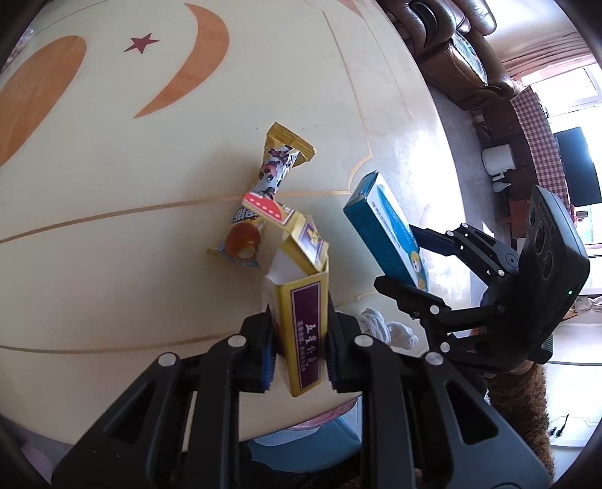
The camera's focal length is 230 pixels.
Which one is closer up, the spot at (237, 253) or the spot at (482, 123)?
spot at (237, 253)
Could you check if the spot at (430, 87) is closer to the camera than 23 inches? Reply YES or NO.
NO
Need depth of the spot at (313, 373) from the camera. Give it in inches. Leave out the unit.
3.6
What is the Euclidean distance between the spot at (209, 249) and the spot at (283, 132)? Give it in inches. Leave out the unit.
4.0
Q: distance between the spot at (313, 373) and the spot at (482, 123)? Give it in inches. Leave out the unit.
98.7
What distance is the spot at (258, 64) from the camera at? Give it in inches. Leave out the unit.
7.1
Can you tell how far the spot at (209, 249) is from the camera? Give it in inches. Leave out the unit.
5.8
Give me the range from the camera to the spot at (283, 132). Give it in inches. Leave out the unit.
6.4
